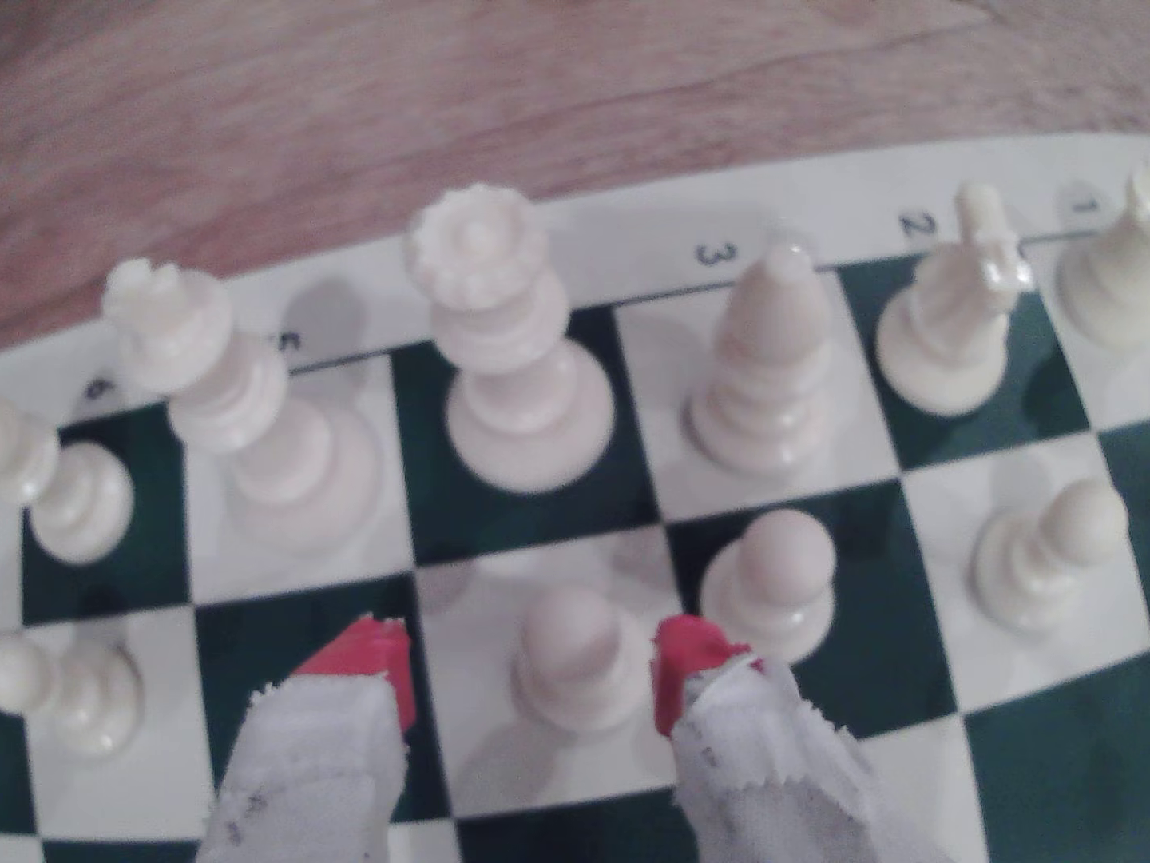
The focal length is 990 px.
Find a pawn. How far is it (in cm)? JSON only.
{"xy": [769, 594], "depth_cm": 11.2}
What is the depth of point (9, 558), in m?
0.149
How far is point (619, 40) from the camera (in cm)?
18.0
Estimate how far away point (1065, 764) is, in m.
0.121
